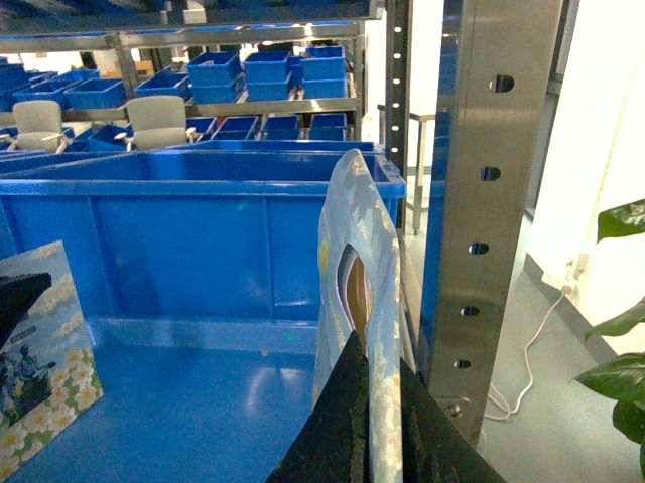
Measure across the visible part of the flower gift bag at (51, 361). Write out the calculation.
True size: about 16.1 cm
Edge pixels: (51, 244), (51, 440)
Size in pixels = 440 - 244 = 196 px
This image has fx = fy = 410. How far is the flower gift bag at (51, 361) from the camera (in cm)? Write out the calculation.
Depth = focal length * true size / size in pixels = 410 * 16.1 / 196 = 33.7 cm
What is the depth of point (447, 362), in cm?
30.3
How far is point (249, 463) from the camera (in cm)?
31.2
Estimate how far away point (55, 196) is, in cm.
42.1
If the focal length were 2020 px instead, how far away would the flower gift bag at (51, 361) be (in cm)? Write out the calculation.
Depth = focal length * true size / size in pixels = 2020 * 16.1 / 196 = 165.9 cm
